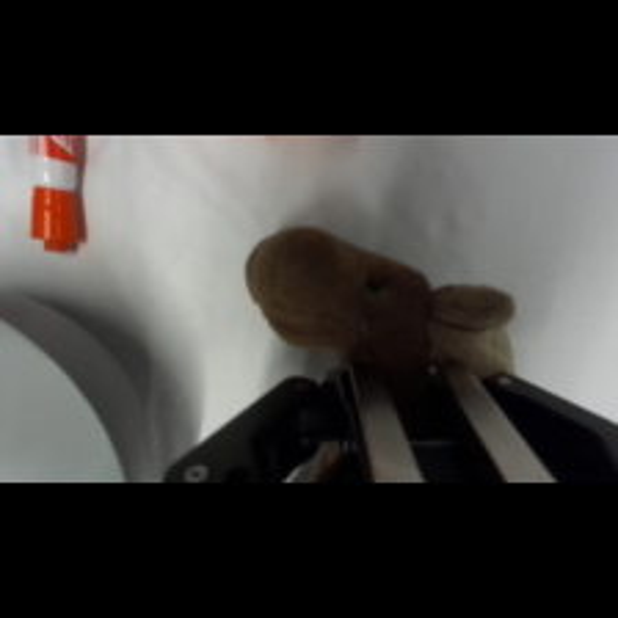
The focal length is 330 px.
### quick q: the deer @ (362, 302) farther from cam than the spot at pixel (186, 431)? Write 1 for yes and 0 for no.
0

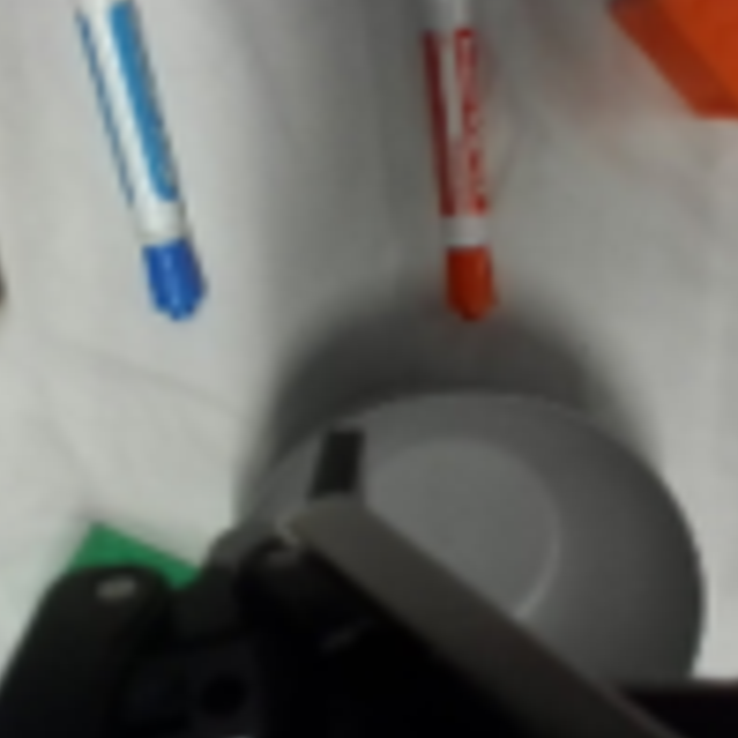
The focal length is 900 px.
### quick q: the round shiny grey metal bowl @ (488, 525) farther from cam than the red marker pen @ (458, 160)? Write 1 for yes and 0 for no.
1

